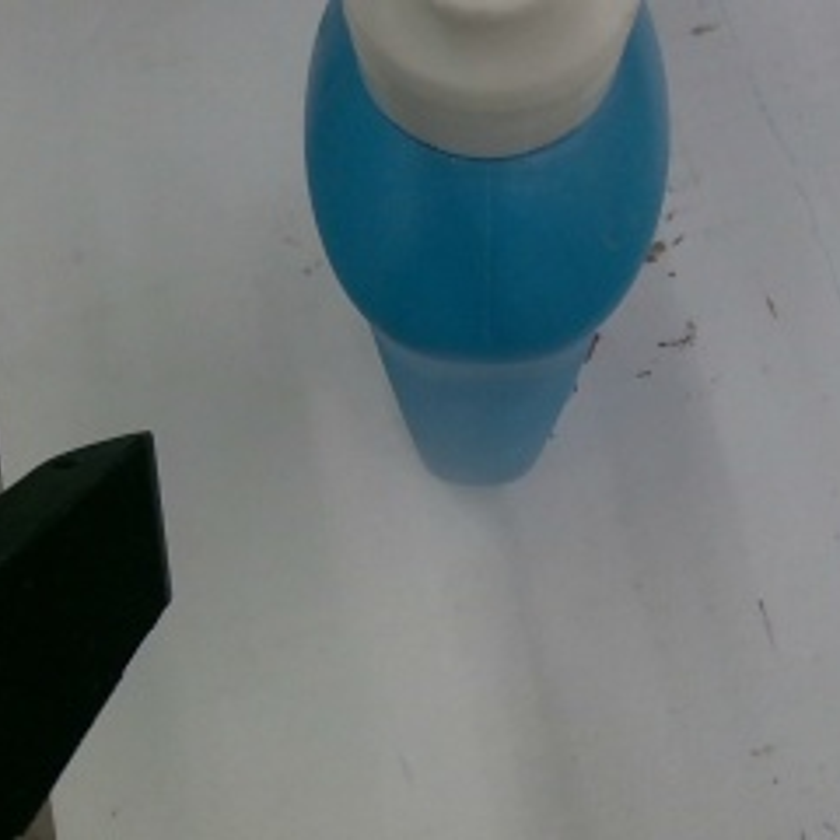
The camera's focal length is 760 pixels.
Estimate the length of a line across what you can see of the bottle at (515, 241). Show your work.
True size ~ 4.5 cm
Edge pixels: (323, 241), (649, 241)
Size in the image = 649 - 323 = 326 px
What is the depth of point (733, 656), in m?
0.243
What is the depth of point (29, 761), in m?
0.069
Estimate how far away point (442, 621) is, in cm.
24.9
